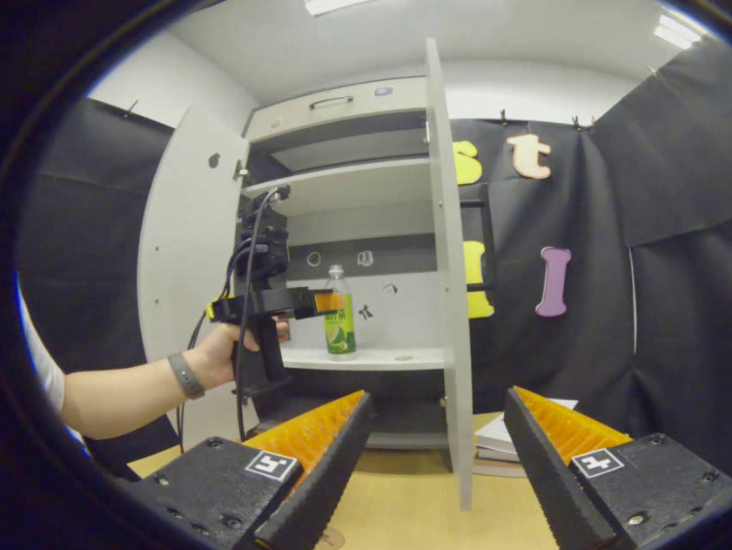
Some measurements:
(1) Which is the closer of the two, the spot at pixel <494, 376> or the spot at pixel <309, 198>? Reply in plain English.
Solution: Closer: the spot at pixel <309, 198>
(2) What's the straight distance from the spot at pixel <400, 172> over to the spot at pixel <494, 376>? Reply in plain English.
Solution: Close to 86.8 centimetres.
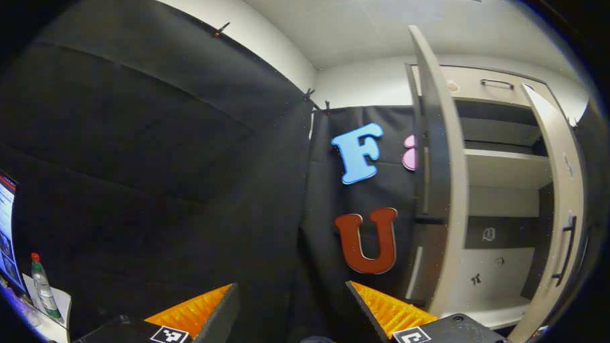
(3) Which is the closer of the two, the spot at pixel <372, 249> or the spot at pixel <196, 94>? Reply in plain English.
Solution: Closer: the spot at pixel <196, 94>
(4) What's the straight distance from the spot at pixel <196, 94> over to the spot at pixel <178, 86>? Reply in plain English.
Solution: Close to 7.5 centimetres.
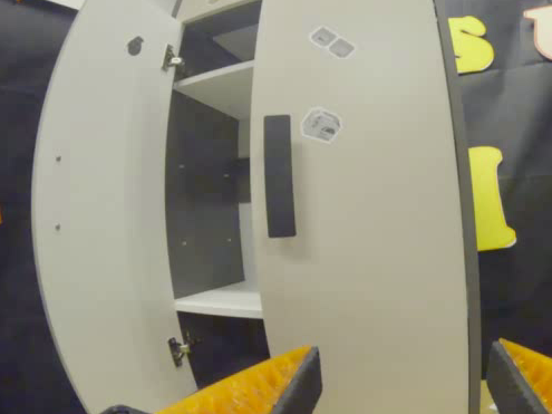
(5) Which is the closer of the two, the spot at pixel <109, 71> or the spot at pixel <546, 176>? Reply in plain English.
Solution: Closer: the spot at pixel <109, 71>
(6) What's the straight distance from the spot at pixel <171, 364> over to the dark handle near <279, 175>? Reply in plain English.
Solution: Close to 45.5 centimetres.
